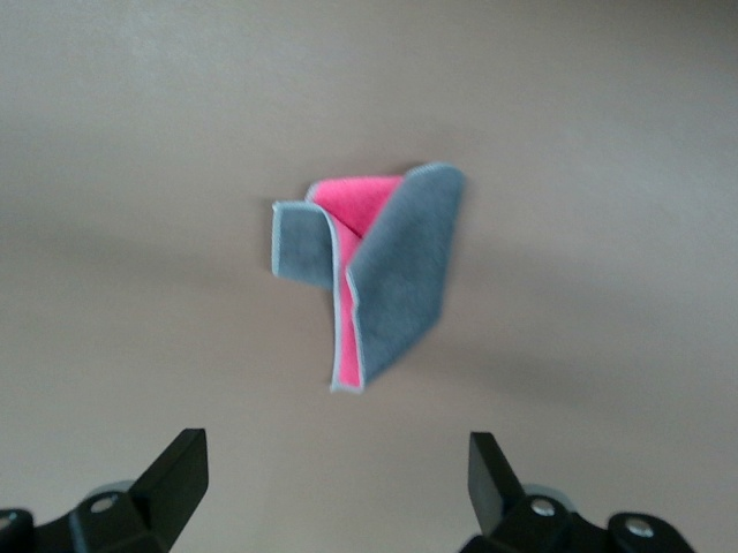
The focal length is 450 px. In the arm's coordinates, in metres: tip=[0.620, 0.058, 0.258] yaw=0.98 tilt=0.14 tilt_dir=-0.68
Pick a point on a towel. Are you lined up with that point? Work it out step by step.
Towel: at (367, 239)
Spot straight below the gripper: (359, 281)
Gap right in the image: about 0.007 m
Gap up in the image: about 0.035 m
Image right, in the arm's axes = (cos(yaw), sin(yaw)) = (cos(0.98), sin(0.98)) = (0.557, 0.830)
Image up, in the arm's axes = (-sin(yaw), cos(yaw)) = (-0.830, 0.557)
Move = gap right * image right + gap up * image up = 0.007 * (0.557, 0.830) + 0.035 * (-0.830, 0.557) = (-0.025, 0.025) m
Target = tip + move = (0.620, 0.058) + (-0.025, 0.025) = (0.595, 0.083) m
Distance to move = sqrt((-0.025)^2 + 0.025^2) = 0.035 m
Lined up (within 0.02 m)? 0.035 >= 0.02, so no
